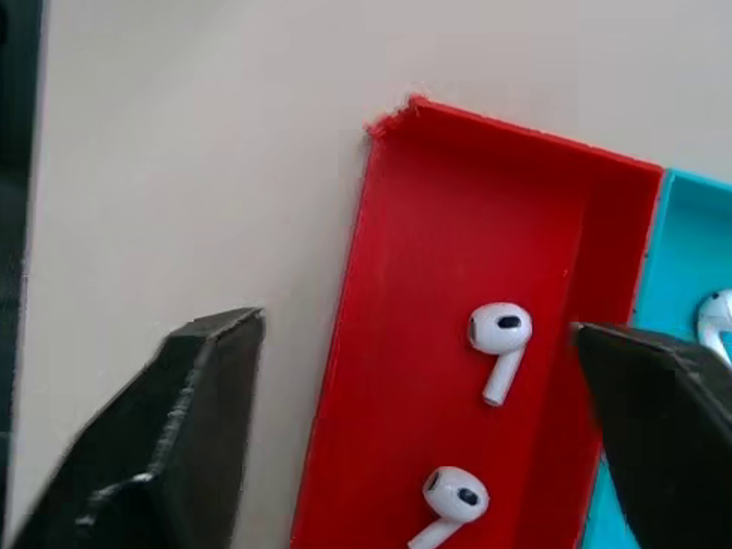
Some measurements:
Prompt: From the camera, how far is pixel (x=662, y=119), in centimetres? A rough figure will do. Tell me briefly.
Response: 19 cm, roughly.

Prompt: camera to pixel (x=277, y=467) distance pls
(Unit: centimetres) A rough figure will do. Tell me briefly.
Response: About 17 cm from the camera.

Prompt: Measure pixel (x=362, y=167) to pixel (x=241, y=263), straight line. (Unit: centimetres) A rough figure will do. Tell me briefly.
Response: 4 cm or so.

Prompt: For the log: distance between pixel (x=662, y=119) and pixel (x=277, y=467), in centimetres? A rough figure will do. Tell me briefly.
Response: Estimated: 16 cm.

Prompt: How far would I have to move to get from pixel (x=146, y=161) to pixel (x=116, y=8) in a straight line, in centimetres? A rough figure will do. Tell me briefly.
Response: I'd say 4 cm.

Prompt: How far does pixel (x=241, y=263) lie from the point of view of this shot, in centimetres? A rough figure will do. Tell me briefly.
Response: Estimated at 17 cm.

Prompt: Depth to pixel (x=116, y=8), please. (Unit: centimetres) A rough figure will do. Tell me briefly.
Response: It's about 16 cm away.

